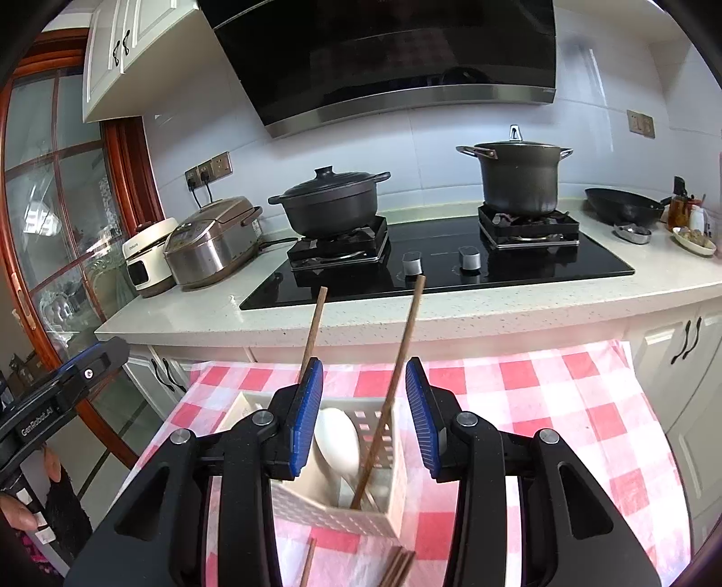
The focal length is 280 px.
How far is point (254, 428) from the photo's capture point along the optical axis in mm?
74

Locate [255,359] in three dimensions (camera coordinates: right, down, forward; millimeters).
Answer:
(-219, 125, 531)

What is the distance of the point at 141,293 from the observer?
814mm

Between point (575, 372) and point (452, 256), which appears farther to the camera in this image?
point (452, 256)

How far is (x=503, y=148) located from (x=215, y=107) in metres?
1.029

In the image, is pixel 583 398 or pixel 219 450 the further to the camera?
pixel 583 398

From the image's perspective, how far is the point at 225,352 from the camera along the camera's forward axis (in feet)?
1.734

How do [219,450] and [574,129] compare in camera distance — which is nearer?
[219,450]

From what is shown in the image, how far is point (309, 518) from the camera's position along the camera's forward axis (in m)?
0.201

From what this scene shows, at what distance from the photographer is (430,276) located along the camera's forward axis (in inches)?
18.88

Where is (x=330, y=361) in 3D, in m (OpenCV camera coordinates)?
(-0.057, 0.109, 0.475)

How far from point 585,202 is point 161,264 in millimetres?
1515

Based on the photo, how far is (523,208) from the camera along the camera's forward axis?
493 millimetres

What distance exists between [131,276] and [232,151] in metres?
0.608

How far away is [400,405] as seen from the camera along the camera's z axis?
36.9cm

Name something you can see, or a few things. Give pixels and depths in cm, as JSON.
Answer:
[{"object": "red-checked cloth", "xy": [541, 398], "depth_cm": 31.1}, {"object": "white perforated holder", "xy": [342, 510], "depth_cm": 16.0}]

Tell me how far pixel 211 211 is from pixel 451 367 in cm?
75.2

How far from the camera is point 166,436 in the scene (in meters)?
0.365
